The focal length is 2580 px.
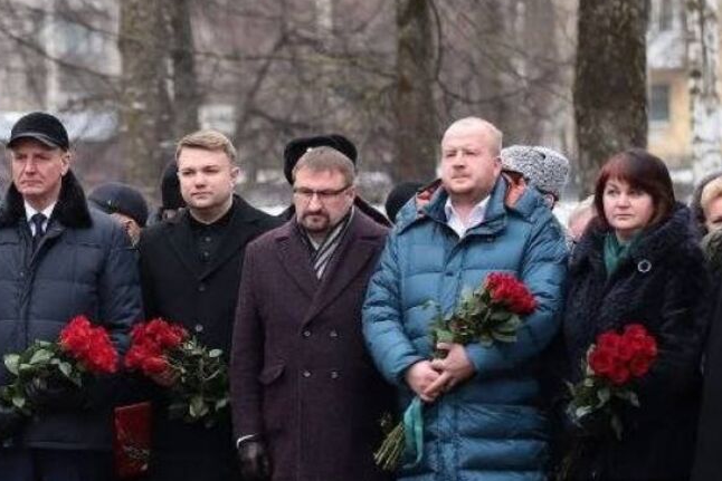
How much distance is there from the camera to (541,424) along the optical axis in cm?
961

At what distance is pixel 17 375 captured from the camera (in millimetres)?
9883

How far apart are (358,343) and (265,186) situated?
1624 cm

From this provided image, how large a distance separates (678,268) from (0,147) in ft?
58.0

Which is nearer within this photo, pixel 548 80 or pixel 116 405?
pixel 116 405

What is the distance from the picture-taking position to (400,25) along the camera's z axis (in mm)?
19749

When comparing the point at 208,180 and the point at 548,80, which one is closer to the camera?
the point at 208,180

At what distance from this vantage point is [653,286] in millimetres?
9269

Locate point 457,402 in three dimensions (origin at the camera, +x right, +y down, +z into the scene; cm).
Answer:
(36, 60, 950)

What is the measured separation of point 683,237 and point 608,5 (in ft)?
24.9

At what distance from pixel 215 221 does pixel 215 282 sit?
0.85 feet

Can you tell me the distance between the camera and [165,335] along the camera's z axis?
999cm

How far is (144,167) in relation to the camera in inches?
860

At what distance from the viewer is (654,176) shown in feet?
30.8

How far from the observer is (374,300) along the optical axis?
9720 millimetres

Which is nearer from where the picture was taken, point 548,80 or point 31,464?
point 31,464

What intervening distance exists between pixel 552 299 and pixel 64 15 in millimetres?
16298

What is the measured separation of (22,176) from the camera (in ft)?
33.6

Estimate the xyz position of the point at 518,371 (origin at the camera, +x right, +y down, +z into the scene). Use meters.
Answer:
(0.58, 0.48, 9.56)

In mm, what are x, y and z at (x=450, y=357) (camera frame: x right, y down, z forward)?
(327, 427, 9393)

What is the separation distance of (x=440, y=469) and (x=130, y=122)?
42.0 ft
